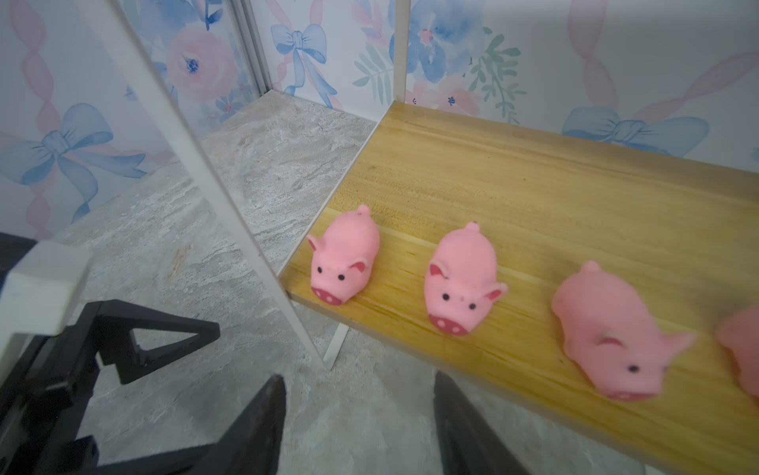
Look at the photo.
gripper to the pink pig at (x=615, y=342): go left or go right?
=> right
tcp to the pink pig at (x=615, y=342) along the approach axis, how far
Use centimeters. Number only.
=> 0.8
